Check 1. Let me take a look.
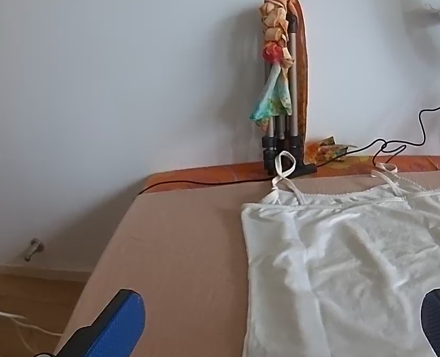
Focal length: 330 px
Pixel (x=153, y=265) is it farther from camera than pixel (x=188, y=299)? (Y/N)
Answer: Y.
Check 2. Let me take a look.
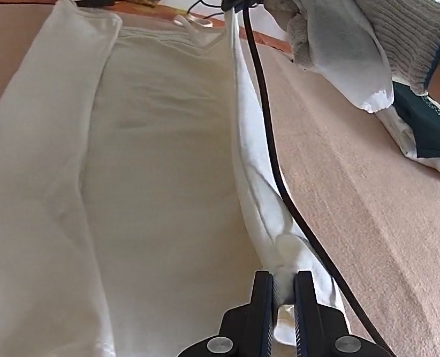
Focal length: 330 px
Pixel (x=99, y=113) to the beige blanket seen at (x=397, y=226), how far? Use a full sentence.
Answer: The segment joining pixel (x=99, y=113) and the beige blanket seen at (x=397, y=226) has a length of 28.2 cm.
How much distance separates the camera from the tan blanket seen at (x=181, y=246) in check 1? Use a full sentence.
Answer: From the lens, the tan blanket seen at (x=181, y=246) in check 1 is about 47.4 cm away.
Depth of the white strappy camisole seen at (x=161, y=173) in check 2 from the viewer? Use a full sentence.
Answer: The distance from the camera to the white strappy camisole seen at (x=161, y=173) in check 2 is 22.4 cm.
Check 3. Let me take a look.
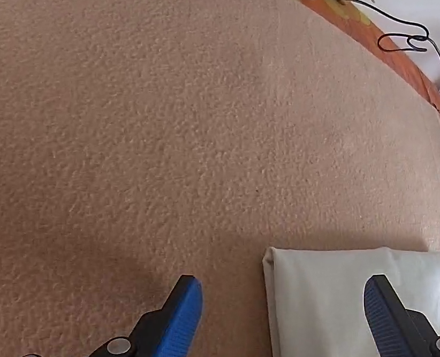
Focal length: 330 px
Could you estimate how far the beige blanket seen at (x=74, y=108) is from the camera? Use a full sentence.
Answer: Along the camera's viewing axis, the beige blanket seen at (x=74, y=108) is 13.2 cm out.
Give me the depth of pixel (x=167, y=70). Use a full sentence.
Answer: Pixel (x=167, y=70) has a depth from the camera of 16.6 cm.
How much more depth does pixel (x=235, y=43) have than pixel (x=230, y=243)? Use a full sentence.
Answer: Pixel (x=235, y=43) is more remote from the camera than pixel (x=230, y=243) by 5.2 cm.
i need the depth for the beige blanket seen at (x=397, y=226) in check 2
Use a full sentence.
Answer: The beige blanket seen at (x=397, y=226) in check 2 has a depth from the camera of 27.6 cm.
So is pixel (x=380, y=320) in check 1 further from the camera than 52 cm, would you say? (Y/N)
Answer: N.
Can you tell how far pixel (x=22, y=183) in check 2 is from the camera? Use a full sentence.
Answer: The distance between the lens and pixel (x=22, y=183) in check 2 is 17.6 cm.
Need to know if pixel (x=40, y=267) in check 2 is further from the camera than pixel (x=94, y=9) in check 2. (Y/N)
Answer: N.
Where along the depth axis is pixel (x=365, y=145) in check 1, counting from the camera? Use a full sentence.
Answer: The estimated depth of pixel (x=365, y=145) in check 1 from the camera is 65.5 cm.
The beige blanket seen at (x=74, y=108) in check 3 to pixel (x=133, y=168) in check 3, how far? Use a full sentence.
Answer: The vector from the beige blanket seen at (x=74, y=108) in check 3 to pixel (x=133, y=168) in check 3 has a length of 3.8 cm.
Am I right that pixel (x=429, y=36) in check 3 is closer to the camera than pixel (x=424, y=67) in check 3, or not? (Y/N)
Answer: Y.
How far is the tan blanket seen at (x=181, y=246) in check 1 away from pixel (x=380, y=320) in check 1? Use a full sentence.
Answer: The vector from the tan blanket seen at (x=181, y=246) in check 1 to pixel (x=380, y=320) in check 1 has a length of 29.1 cm.
